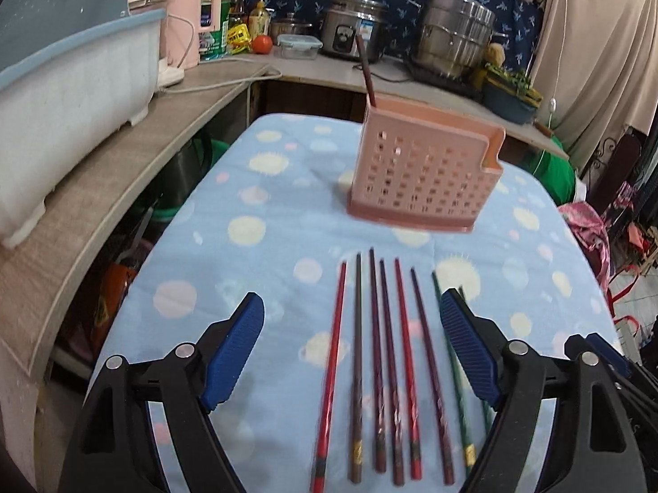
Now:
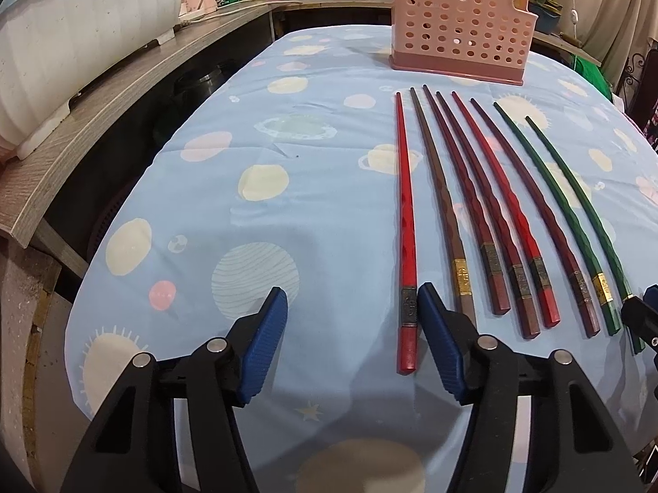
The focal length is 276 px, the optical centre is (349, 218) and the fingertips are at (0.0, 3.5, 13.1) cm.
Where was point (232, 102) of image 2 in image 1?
[196, 243]
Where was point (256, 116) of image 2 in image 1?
[216, 271]
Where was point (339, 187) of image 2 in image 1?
[281, 375]
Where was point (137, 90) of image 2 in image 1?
[110, 224]
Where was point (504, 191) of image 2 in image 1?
[407, 384]
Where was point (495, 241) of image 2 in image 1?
[388, 426]
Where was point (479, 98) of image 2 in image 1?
[419, 265]
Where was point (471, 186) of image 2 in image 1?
[381, 381]
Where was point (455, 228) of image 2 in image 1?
[360, 418]
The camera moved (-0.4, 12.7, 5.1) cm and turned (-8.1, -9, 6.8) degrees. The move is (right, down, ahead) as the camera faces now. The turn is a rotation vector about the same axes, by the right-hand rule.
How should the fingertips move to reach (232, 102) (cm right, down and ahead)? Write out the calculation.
Match in image 1: (196, 243)
Lens distortion: too large to triangulate
Depth by eye ≈ 25.7 cm
Right of the camera ≈ -12.5 cm
Down from the camera ≈ -12.3 cm
From the fingertips = (right, down, depth) - fingertips = (-12.5, -12.3, 25.7) - (0.0, 3.5, 13.1) = (-12.5, -15.8, 12.6) cm
If I closed now, would that point be between the fingertips? no
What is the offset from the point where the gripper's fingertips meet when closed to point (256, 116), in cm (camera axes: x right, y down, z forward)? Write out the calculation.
Match in image 1: (216, 271)
Lens distortion: too large to triangulate
Depth by eye ≈ 23.5 cm
Right of the camera ≈ -8.8 cm
Down from the camera ≈ -9.6 cm
From the fingertips = (right, down, depth) - fingertips = (-8.8, -9.6, 23.5) - (0.0, 3.5, 13.1) = (-8.8, -13.1, 10.4) cm
If I closed now, would that point be between the fingertips? no
